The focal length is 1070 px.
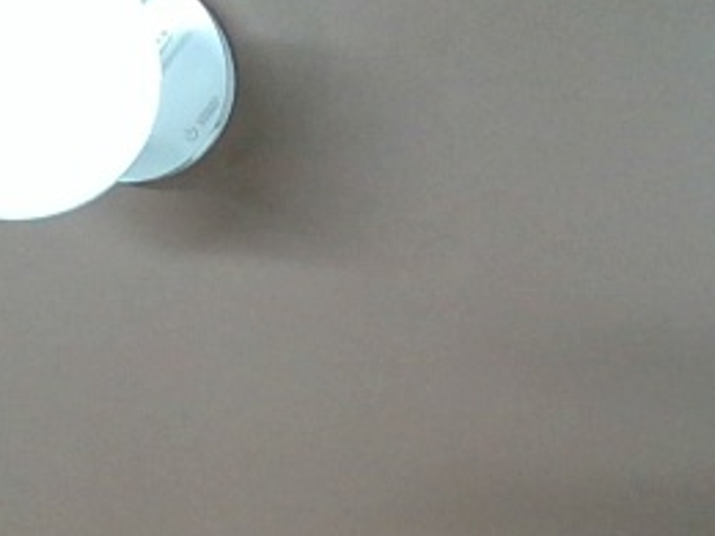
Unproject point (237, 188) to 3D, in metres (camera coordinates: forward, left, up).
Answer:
(0.647, 0.072, 0.046)

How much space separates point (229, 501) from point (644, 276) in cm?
29.0

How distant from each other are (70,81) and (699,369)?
42.0 centimetres

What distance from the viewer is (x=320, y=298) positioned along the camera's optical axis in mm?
653

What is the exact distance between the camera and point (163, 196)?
647mm

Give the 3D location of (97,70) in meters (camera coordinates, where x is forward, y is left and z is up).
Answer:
(0.423, 0.101, 0.076)

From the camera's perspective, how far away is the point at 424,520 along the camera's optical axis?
0.665 m

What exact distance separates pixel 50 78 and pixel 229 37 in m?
0.232

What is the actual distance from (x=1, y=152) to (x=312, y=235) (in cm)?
26.1

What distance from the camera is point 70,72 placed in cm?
42.1

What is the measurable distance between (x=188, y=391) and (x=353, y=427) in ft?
0.345

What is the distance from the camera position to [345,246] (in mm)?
650

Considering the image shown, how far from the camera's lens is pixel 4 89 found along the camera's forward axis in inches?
16.36

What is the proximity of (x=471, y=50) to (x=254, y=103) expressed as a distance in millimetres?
129

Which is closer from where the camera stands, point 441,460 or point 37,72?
point 37,72

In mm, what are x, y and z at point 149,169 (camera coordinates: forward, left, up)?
(610, 118, 55)

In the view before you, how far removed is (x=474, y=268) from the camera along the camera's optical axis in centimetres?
65.2

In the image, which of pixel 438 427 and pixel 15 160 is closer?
pixel 15 160

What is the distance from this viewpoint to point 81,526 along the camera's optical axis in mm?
665

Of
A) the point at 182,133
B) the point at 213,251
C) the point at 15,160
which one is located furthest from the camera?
the point at 213,251

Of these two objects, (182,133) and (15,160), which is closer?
(15,160)

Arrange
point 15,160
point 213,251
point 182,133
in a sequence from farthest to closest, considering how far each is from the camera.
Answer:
point 213,251, point 182,133, point 15,160

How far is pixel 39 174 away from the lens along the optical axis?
41.7cm
